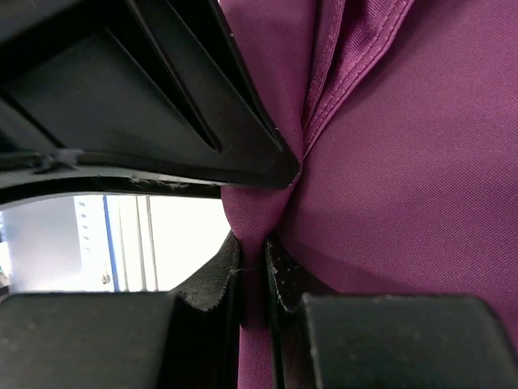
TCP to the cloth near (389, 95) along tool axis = 15 millimetres
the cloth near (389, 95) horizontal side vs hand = right
